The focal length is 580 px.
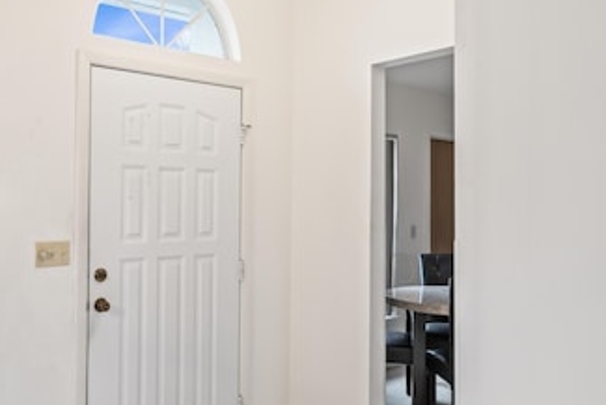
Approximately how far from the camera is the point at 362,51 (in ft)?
10.1

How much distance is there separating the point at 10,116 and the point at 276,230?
1580 mm

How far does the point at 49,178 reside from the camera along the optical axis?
240 centimetres

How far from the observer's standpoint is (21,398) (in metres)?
2.31

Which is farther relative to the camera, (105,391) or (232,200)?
(232,200)

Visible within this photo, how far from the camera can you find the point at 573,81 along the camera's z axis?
109cm

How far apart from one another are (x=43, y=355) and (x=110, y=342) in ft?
1.05

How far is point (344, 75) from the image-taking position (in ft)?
10.4

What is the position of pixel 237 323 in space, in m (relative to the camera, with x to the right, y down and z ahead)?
(-0.37, 0.66, 3.14)

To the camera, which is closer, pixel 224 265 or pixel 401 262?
pixel 224 265

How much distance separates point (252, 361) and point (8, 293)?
1.40m

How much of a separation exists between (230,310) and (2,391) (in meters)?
1.21

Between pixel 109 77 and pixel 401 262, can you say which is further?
pixel 401 262

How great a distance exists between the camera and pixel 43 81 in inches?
93.5

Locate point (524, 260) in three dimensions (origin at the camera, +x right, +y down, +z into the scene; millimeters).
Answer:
(409, 108, 1150)

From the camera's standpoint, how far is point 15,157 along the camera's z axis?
229 centimetres

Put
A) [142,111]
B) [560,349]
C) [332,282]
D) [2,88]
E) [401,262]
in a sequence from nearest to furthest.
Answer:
[560,349] → [2,88] → [142,111] → [332,282] → [401,262]

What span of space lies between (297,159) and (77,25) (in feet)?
4.69

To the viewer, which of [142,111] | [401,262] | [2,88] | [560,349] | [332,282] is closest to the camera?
[560,349]

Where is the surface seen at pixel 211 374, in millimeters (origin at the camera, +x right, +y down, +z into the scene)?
(-491, 904, 3017)

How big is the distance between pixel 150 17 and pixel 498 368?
2365 millimetres

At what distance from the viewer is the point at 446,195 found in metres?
6.15

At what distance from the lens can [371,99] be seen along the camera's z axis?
306 centimetres
